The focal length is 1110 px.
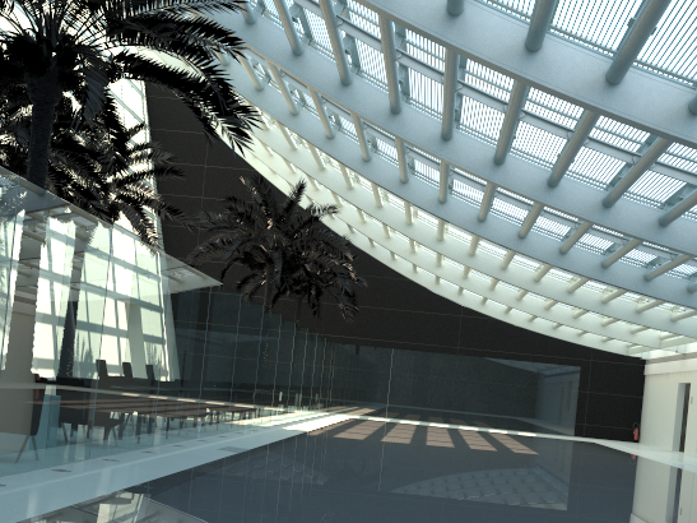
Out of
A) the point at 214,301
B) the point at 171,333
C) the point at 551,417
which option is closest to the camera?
the point at 171,333

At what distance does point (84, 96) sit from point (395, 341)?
1258 inches

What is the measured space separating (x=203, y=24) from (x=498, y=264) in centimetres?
1774

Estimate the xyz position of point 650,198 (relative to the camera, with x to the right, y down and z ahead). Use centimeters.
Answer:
(495, -102, 1836)

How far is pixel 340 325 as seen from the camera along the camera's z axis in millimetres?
43363

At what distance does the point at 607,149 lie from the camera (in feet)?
50.9

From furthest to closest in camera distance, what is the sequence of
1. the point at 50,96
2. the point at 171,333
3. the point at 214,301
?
the point at 214,301 → the point at 171,333 → the point at 50,96

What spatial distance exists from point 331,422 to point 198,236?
13999 mm

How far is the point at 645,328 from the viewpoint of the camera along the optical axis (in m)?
33.6

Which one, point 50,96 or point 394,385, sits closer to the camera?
point 50,96

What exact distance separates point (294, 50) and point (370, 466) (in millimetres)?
7040

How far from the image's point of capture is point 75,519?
7.93m

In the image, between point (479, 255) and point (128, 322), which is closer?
point (128, 322)

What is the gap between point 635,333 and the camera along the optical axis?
3602 cm

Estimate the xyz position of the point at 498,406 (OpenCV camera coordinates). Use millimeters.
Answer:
(5643, 5423, 41264)

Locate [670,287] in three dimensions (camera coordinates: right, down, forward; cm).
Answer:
(700, 58, 2411)

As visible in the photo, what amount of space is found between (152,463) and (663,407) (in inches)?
1140

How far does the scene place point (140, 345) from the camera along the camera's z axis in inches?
560

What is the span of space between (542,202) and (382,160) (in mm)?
7022

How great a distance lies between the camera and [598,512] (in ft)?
40.8

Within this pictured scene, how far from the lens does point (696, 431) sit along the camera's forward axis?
33144 millimetres

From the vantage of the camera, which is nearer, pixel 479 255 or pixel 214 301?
pixel 214 301

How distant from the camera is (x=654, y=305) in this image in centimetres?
2778
